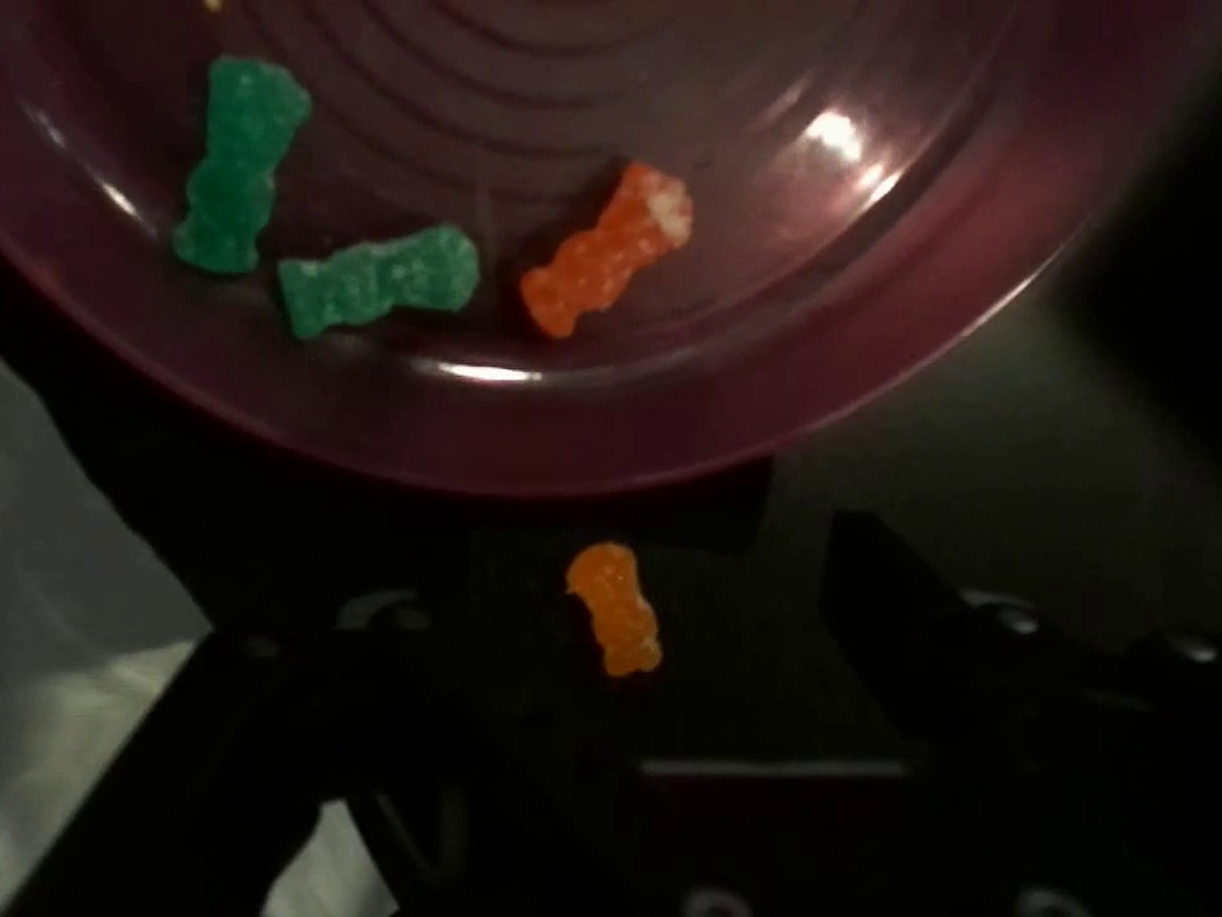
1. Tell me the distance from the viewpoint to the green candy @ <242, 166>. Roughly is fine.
The camera is 13 cm from the green candy @ <242, 166>.
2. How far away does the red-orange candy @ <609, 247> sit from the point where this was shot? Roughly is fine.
The depth is 14 cm.
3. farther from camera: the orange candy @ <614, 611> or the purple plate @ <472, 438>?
Probably the orange candy.
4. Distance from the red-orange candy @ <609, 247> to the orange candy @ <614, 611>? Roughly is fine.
They're about 7 cm apart.
